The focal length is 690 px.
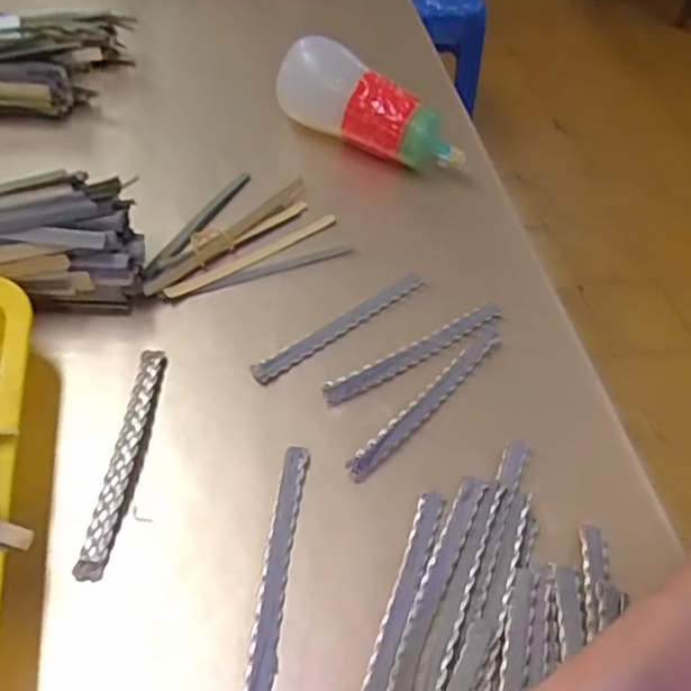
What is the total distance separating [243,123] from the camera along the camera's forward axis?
56.9 centimetres

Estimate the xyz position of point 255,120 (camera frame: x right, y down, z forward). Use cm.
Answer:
(-7.3, -18.4, 56.9)

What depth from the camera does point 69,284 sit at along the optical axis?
1.368ft

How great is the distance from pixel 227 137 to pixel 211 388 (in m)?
0.25

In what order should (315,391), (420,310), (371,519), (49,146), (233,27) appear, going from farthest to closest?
1. (233,27)
2. (49,146)
3. (420,310)
4. (315,391)
5. (371,519)

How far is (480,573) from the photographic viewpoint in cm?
34.5

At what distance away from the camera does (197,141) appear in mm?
571

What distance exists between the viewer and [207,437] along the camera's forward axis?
38.7cm

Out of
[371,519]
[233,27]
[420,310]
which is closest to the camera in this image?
[371,519]

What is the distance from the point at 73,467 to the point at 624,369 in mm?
1155

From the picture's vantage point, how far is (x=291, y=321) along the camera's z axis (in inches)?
17.61

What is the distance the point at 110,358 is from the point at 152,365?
0.03m

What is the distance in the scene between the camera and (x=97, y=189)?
1.388 ft

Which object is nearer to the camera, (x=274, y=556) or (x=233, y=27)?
(x=274, y=556)

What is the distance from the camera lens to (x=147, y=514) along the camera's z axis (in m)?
0.36

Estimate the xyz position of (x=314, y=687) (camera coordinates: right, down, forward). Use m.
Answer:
(-0.014, 0.157, 0.315)

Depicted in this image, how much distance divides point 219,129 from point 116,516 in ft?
1.13

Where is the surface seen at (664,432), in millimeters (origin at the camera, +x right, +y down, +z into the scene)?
(616, 167, 1324)

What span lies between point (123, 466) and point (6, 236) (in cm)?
15.3

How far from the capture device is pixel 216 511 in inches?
14.23

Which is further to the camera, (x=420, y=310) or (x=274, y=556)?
(x=420, y=310)

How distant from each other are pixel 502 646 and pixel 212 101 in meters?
0.47
